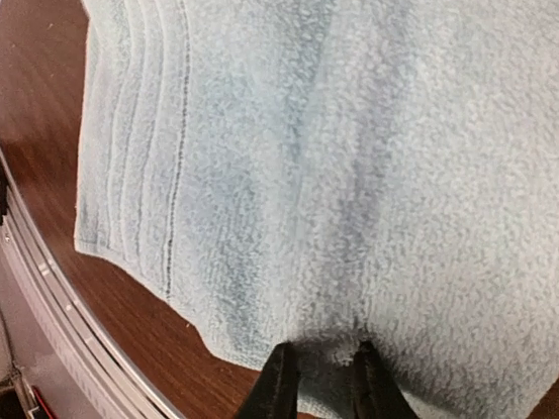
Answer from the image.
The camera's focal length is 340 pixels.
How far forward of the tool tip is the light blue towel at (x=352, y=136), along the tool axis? 19 millimeters
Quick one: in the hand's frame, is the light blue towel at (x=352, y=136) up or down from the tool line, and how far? 62 millimeters up
